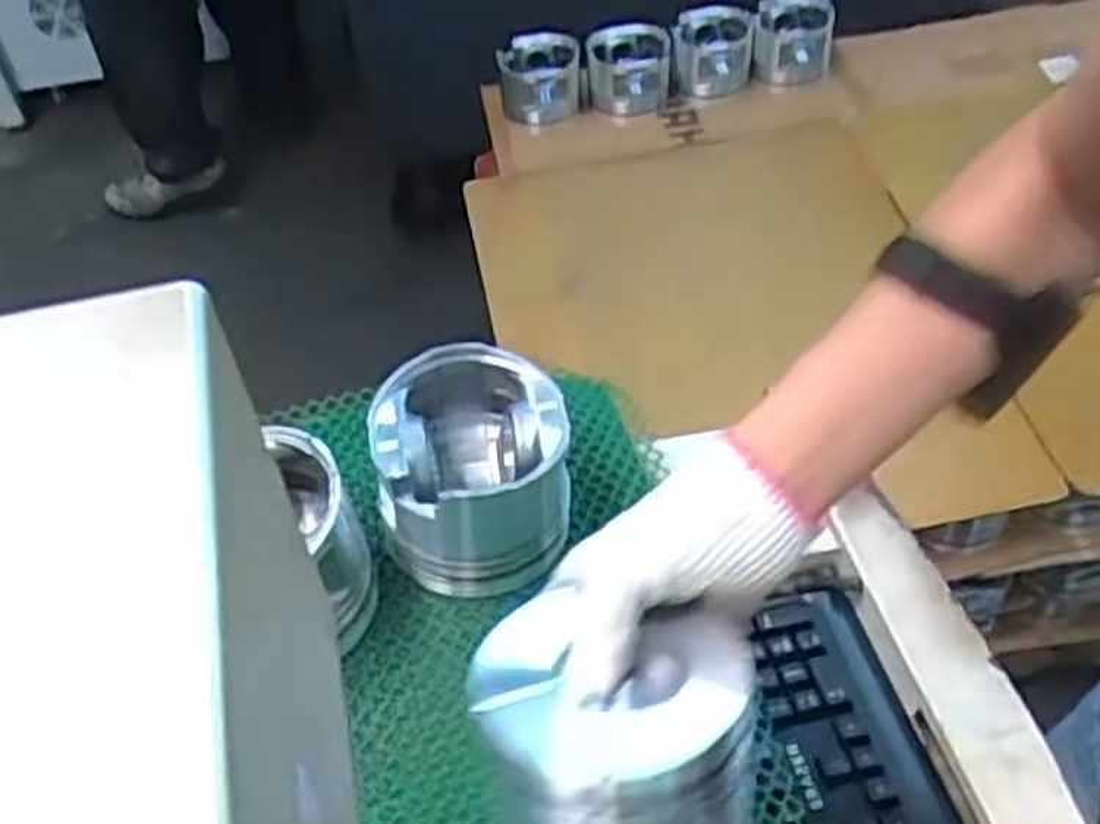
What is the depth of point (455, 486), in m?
0.612
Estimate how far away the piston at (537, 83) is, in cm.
161.8
